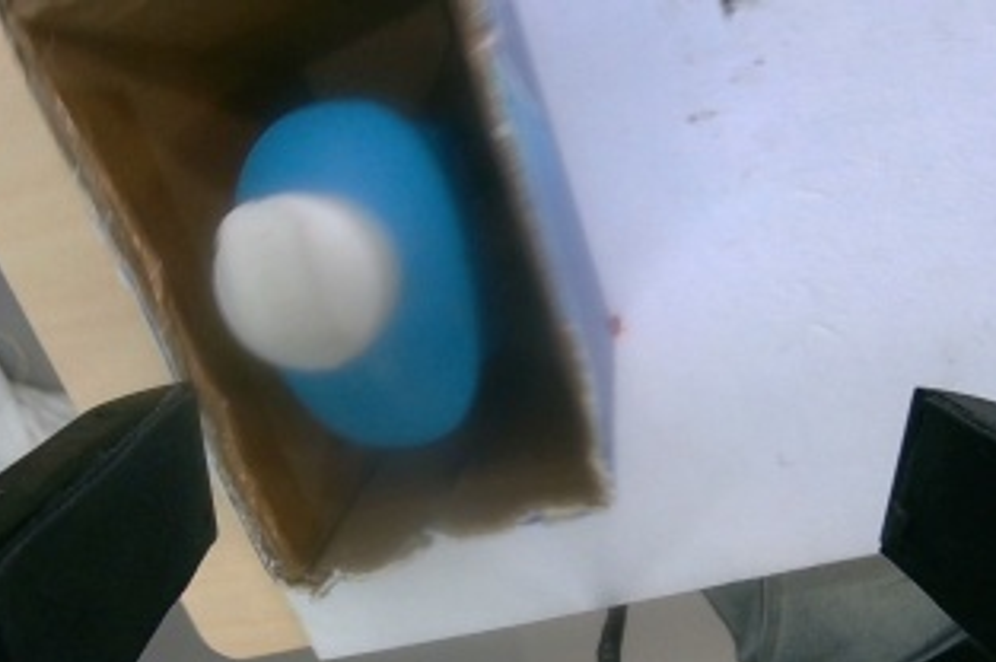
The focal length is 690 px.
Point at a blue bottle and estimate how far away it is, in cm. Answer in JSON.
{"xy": [399, 288], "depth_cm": 13.7}
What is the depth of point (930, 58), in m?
0.262
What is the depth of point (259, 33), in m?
0.223
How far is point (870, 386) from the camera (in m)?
0.305
